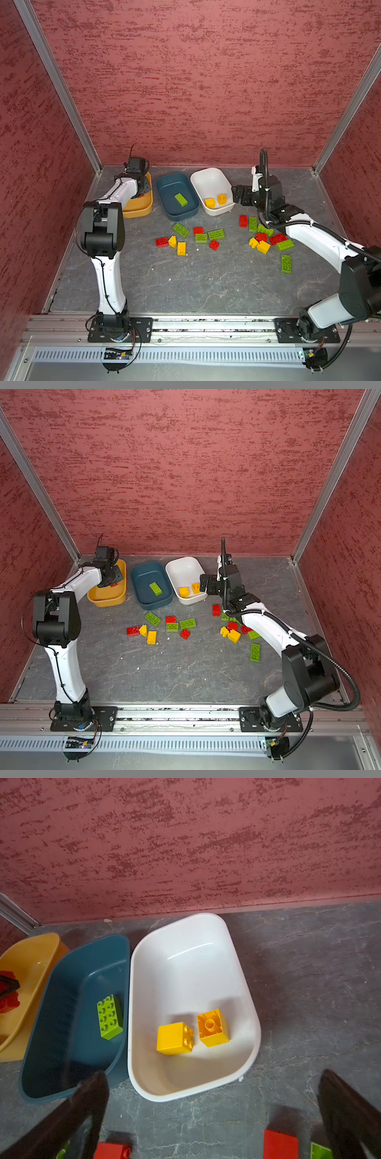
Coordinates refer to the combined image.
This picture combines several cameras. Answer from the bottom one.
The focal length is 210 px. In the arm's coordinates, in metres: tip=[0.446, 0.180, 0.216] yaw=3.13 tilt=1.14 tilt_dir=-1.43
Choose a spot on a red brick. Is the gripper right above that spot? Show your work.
Red brick: pixel (5, 1004)
Spot straight below the gripper: (261, 1117)
Error right in the image ≈ -0.389 m
Error up in the image ≈ 0.149 m
Image right, in the arm's axes = (cos(yaw), sin(yaw)) = (cos(3.13), sin(3.13)) = (-1.000, 0.012)
Image up, in the arm's axes = (-sin(yaw), cos(yaw)) = (-0.012, -1.000)
Move = error right × image right + error up × image up = -0.389 × (-1.000, 0.012) + 0.149 × (-0.012, -1.000) = (0.387, -0.154) m
Goal = tip + move = (0.446, 0.180) + (0.387, -0.154) = (0.833, 0.026) m
Length of the move = √(0.387² + (-0.154)²) = 0.417 m
Lined up (within 0.02 m)? 0.417 ≥ 0.02, so no
